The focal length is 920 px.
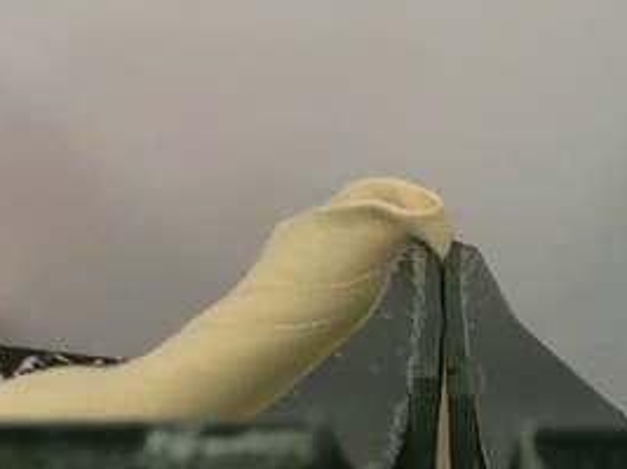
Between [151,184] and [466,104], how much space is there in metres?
0.292

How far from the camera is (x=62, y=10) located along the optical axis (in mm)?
723

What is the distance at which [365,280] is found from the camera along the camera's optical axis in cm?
16.4

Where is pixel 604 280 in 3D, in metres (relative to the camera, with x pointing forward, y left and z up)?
(0.742, -0.240, -0.039)

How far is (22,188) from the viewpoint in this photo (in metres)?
0.864

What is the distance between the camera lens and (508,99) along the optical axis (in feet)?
2.161

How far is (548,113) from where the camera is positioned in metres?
0.656

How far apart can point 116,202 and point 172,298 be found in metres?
0.116

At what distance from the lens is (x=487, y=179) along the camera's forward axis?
0.710m

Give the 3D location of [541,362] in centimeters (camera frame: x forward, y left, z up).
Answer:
(9.4, -2.3, -1.3)

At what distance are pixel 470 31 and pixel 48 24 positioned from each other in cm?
33.2

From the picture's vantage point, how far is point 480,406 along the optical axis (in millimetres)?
83

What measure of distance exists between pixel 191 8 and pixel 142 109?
0.364 feet

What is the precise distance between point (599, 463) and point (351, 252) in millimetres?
132

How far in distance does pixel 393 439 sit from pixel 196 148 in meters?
0.712

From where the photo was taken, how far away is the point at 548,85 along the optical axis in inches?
25.25

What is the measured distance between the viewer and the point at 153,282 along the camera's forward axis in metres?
0.897

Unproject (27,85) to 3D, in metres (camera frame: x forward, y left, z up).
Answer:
(0.783, 0.231, 0.123)
